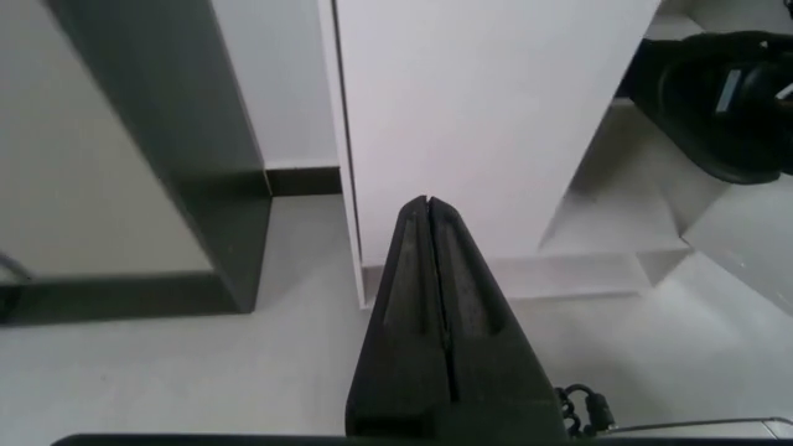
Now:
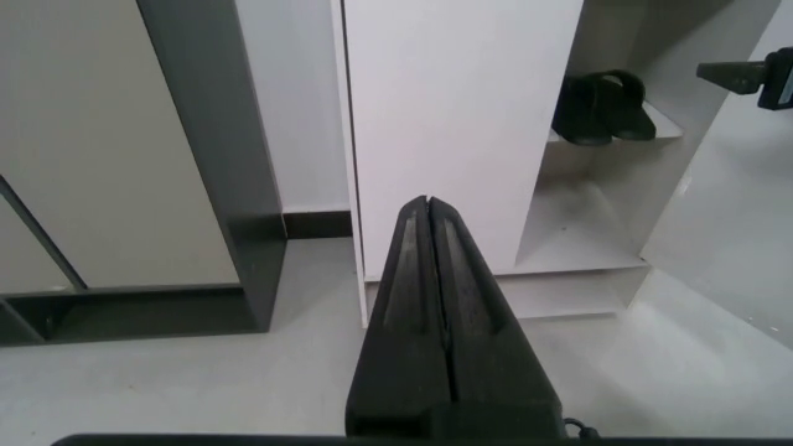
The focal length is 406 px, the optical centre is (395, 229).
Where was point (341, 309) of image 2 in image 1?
[335, 283]
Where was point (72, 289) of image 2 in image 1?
[14, 279]
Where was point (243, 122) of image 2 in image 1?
[204, 66]
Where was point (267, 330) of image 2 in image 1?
[251, 309]
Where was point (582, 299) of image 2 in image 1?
[606, 276]
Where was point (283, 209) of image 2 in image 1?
[265, 166]
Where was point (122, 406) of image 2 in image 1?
[94, 399]
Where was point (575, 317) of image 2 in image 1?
[595, 296]
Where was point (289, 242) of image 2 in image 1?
[274, 200]
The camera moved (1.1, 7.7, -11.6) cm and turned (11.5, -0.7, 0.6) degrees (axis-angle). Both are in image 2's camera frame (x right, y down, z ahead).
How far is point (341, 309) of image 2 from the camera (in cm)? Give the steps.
Match in image 1: (335, 283)
Lens distortion: small
Corrected for the turn = (335, 283) rotated by (-11.5, 0.7, -0.6) degrees = (338, 370)
Shift in y = 370 - 309 = 61 px
Pixels from centre = 370 - 229 = 141 px
Depth = (focal length · move down - pixels from centre · move ahead) / shift = (406 · 7.7 - 141 · (-11.6)) / 61 = (3126.2 - (-1635.6)) / 61 = 4761.8 / 61 = 78.1 cm
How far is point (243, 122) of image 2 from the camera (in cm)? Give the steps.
Match in image 1: (204, 66)
Lens distortion: small
Corrected for the turn = (204, 66) rotated by (-11.5, 0.7, -0.6) degrees = (219, 157)
Shift in y = 157 - 122 = 35 px
Pixels from centre = 157 - 229 = -72 px
Depth = (focal length · move down - pixels from centre · move ahead) / shift = (406 · 7.7 - (-72) · (-11.6)) / 35 = (3126.2 - 835.2) / 35 = 2291 / 35 = 65.5 cm
